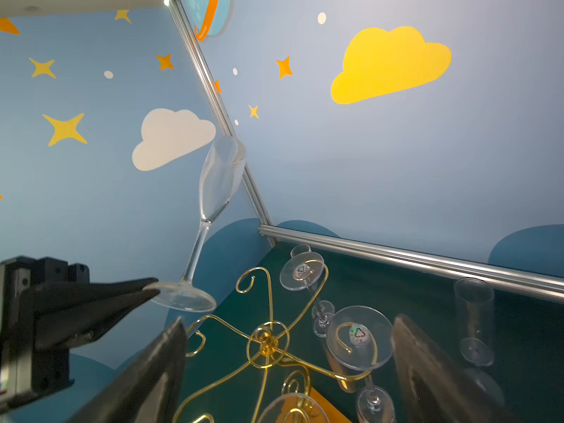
- Report the point-to-point distance between the surface at (435, 25) and the surface at (509, 243). Answer in centimetres. Round it.
= 46
- Distance of the surface at (413, 284) from camera < 30 cm? (yes/no)
= no
- Depth order question: does the surface at (551, 88) come after the surface at (509, 243) going away from the camera? (yes/no)
= no
- Could you work out the distance between the surface at (368, 276) and the surface at (551, 88) (centimetres)? Round it.
= 56
- The surface at (267, 249) or the surface at (435, 25): which one is nearer the camera?
= surface at (435, 25)
- Along the viewing direction, how far away is the surface at (368, 276) (centimetres)? Round it.
= 75
- Depth to the surface at (428, 47), please. Answer in centimetres. Round it.
= 42
- How far off is the surface at (413, 284) from the surface at (267, 249) (centimetres)? Round it.
= 64
